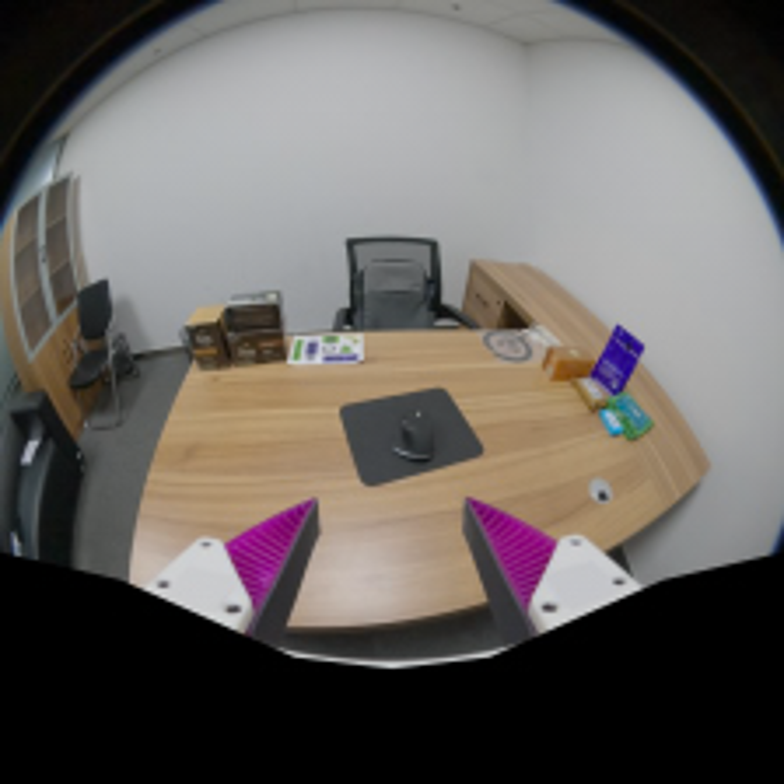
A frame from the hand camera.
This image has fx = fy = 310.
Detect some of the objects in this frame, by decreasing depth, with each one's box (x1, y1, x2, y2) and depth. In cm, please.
black office chair: [332, 238, 476, 332], 119.3 cm
orange box: [542, 346, 595, 382], 74.7 cm
blue box: [592, 326, 644, 396], 71.2 cm
dark brown box: [228, 329, 287, 368], 70.9 cm
dark brown box: [224, 290, 284, 332], 65.9 cm
green packet: [606, 392, 654, 441], 64.4 cm
dark brown box: [186, 304, 231, 371], 63.0 cm
black mouse pad: [340, 388, 483, 486], 62.3 cm
black computer mouse: [392, 410, 434, 462], 58.5 cm

